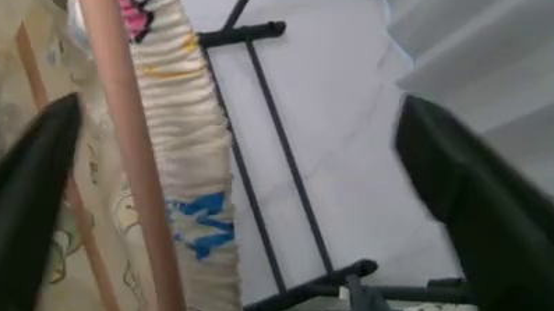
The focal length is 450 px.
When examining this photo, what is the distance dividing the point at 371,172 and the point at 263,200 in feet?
1.158

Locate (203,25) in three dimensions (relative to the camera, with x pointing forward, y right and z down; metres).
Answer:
(1.261, -0.212, -0.373)

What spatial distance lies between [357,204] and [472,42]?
528mm

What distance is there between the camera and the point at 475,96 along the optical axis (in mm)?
1361

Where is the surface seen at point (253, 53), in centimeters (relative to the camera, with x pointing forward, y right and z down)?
(129.7, -7.0, -29.6)

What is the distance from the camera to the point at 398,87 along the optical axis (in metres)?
1.480

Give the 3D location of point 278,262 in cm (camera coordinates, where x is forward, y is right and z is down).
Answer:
(118.2, -0.1, 27.1)

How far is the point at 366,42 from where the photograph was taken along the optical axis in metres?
1.477

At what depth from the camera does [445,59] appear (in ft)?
4.399

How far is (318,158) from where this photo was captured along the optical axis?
1.312 meters

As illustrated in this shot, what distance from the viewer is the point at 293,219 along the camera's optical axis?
4.037ft

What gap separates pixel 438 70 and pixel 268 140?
0.544m

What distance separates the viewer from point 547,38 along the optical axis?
3.758 ft

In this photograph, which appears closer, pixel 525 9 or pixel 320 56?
pixel 525 9

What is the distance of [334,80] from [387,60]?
21.2 centimetres

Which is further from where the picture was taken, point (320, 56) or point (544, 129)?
point (320, 56)

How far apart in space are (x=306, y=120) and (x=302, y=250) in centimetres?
36.4

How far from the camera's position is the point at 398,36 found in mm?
1501

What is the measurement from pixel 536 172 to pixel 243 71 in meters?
0.789

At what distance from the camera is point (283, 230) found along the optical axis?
47.70 inches

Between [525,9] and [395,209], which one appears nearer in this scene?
[525,9]
